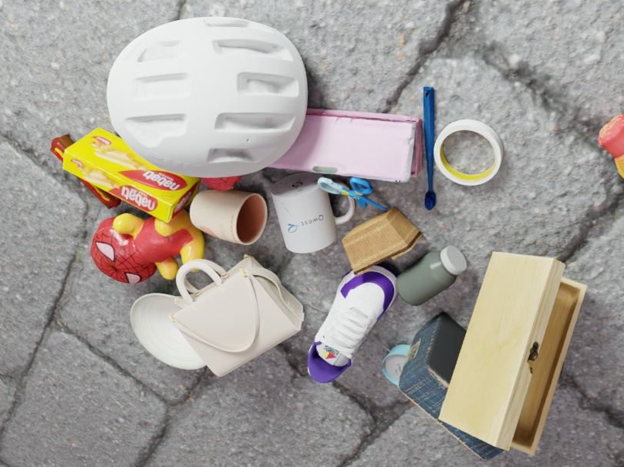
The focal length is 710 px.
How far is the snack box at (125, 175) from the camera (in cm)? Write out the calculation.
Edge pixels: (52, 140), (184, 208)
Actual size ~ 24.1 cm
Apparent size = sqrt((184 - 52)**2 + (208 - 140)**2) = 148 px
Depth = focal length * actual size / apparent size = 710 * 24.1 / 148 = 115.6 cm
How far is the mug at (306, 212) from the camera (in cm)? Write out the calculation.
Edge pixels: (274, 206), (355, 206)
Actual size ~ 12.5 cm
Apparent size = 355 - 274 = 81 px
Depth = focal length * actual size / apparent size = 710 * 12.5 / 81 = 109.6 cm
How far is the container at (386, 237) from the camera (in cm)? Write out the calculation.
Edge pixels: (349, 261), (417, 228)
Actual size ~ 11.5 cm
Apparent size = sqrt((417 - 349)**2 + (261 - 228)**2) = 76 px
Depth = focal length * actual size / apparent size = 710 * 11.5 / 76 = 107.4 cm
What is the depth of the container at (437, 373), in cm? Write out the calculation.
Edge pixels: (440, 312), (486, 459)
Actual size ~ 24.1 cm
Apparent size = sqrt((486 - 440)**2 + (459 - 312)**2) = 154 px
Depth = focal length * actual size / apparent size = 710 * 24.1 / 154 = 111.1 cm
